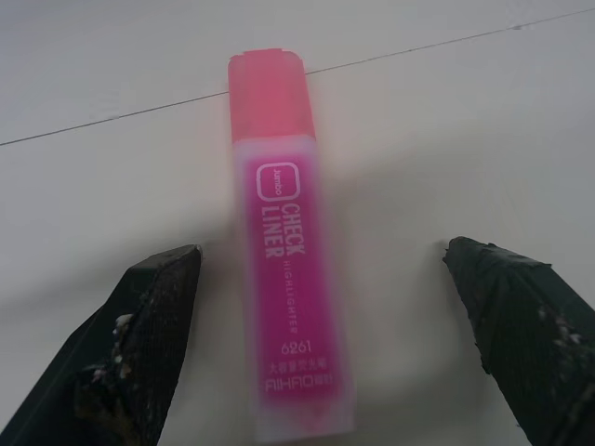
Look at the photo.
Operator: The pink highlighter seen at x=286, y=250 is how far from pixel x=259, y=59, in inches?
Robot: Just about 2.5 inches.
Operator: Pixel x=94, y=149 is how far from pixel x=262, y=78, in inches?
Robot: Just about 2.4 inches.
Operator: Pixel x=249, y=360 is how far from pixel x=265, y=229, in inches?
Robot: Just about 1.2 inches.
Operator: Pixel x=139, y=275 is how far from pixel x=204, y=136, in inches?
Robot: Just about 2.5 inches.
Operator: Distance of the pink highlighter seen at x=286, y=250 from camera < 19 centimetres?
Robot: Yes.
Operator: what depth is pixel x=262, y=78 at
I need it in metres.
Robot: Estimated at 0.111 metres.
